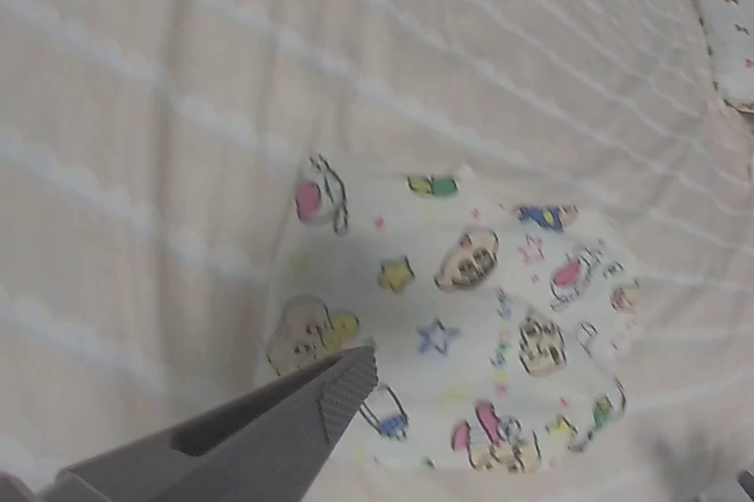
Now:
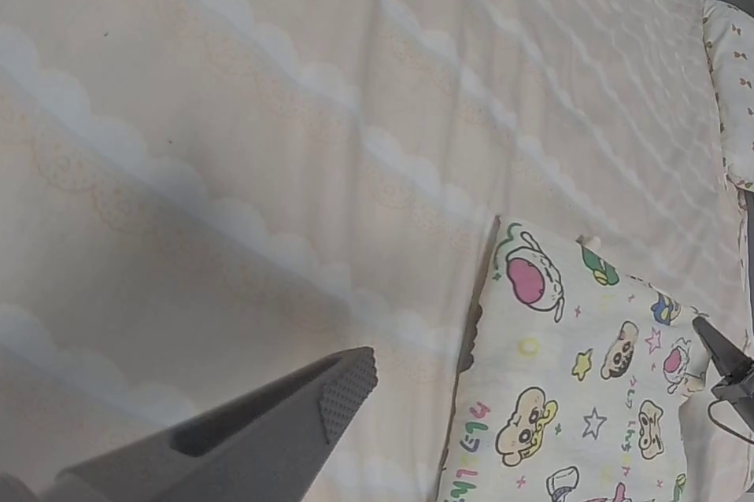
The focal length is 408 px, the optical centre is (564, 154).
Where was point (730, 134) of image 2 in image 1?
[719, 56]
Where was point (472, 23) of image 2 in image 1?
out of view
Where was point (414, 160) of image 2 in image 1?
[226, 115]
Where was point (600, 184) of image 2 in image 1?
[489, 118]
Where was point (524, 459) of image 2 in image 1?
hidden
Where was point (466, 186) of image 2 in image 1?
[286, 132]
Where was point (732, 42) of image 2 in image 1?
out of view
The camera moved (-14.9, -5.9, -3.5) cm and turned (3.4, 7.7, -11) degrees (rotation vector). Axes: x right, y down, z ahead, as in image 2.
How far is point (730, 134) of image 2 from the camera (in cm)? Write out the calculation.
In image 1: (719, 56)
Lens distortion: too large to triangulate
Estimated depth ≈ 97.4 cm
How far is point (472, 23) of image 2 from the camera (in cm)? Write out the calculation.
In image 1: out of view, so can't triangulate
Estimated depth ≈ 28.2 cm
